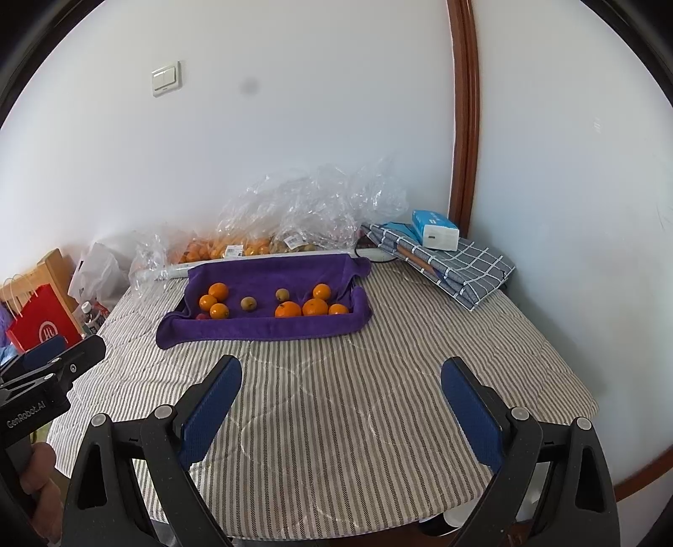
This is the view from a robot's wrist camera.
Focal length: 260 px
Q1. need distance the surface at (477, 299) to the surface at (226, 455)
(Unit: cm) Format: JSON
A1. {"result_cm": 44.7}

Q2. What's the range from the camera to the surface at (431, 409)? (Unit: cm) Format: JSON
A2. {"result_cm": 27.9}

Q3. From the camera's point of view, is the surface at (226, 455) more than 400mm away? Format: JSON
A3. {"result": false}

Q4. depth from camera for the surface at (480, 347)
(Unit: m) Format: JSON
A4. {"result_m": 0.356}

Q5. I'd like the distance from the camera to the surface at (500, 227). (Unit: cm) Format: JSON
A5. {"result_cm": 56.9}

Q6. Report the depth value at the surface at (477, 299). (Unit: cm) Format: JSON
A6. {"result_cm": 41.3}

